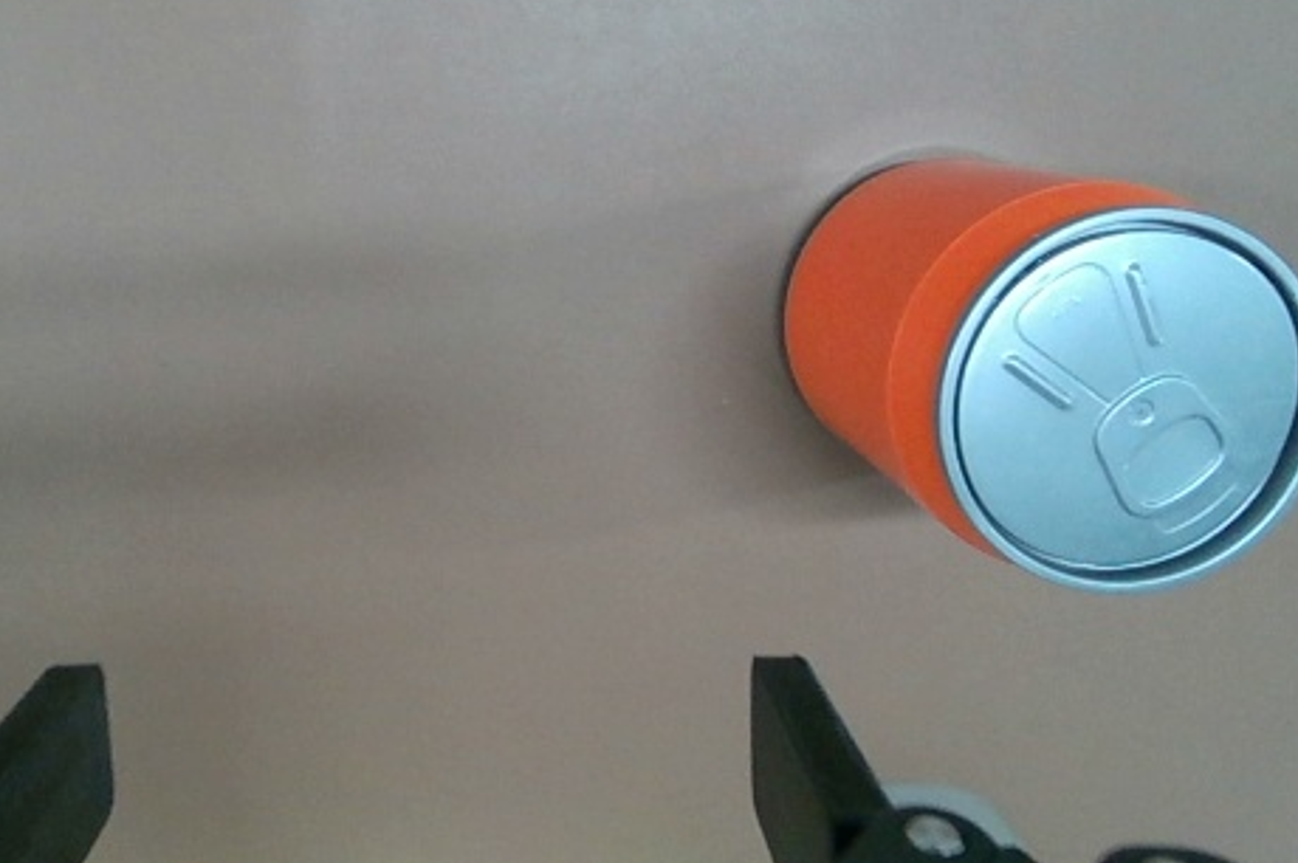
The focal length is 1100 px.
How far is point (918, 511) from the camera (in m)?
0.668
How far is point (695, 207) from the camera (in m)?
0.634
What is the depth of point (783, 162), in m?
0.630
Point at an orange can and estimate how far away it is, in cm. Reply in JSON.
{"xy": [1082, 365], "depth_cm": 44.3}
